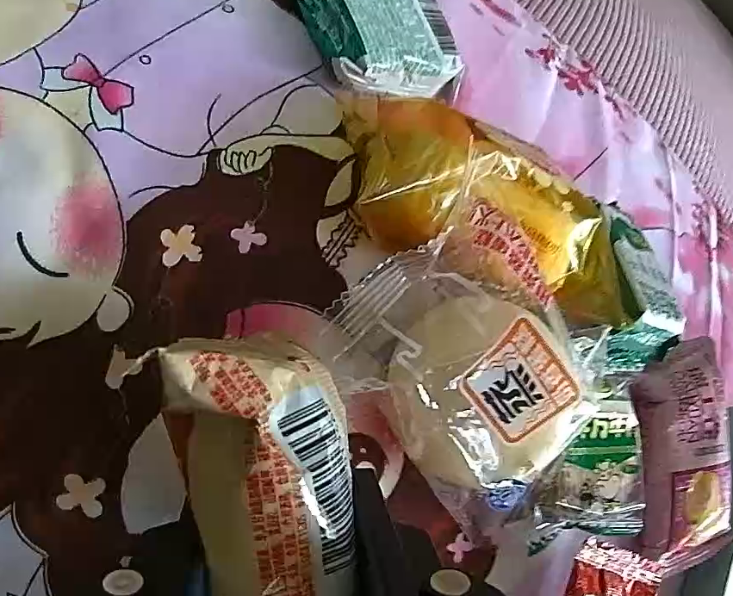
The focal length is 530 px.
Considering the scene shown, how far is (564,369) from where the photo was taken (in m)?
0.135

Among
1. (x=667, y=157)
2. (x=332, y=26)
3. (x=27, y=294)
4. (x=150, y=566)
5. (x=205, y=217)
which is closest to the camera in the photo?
(x=150, y=566)

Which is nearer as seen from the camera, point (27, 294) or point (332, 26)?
point (27, 294)

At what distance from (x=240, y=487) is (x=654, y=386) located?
0.618 feet

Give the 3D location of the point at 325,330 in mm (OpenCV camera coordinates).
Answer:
(-13, 10, 164)

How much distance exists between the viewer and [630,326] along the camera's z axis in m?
0.180

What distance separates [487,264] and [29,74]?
152mm

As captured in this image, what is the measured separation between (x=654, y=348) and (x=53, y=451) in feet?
0.720

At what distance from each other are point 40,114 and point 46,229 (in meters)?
0.039

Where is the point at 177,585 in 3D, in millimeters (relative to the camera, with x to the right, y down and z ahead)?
(-30, 47, 73)

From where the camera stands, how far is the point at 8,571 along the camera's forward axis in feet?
0.334

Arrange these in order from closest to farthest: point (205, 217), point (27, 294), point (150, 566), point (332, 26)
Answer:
point (150, 566) → point (27, 294) → point (205, 217) → point (332, 26)

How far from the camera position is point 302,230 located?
170 mm

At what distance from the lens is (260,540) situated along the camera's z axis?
8.3 cm

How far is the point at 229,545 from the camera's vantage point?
0.083 metres

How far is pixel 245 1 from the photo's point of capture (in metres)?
0.182

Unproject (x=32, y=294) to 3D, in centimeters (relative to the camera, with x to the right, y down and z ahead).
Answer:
(-9.2, -0.3, 12.6)

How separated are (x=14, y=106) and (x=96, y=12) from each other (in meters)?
0.050

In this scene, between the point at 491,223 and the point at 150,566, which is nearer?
the point at 150,566

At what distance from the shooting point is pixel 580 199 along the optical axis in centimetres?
16.7

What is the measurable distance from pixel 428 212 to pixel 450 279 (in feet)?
0.073

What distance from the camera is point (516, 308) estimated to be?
13.2 centimetres
